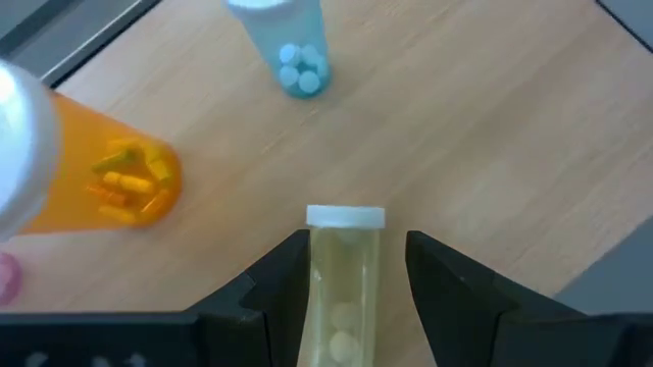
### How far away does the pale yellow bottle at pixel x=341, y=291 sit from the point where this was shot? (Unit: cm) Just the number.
12.4

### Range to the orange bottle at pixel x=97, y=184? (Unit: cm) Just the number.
9.9

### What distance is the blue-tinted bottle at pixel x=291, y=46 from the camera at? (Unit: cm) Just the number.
10.2

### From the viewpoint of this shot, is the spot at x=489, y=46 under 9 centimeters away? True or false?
False

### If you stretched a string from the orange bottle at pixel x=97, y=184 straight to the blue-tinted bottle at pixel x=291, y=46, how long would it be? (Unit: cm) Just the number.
7.2

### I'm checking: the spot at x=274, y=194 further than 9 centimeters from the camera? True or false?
True

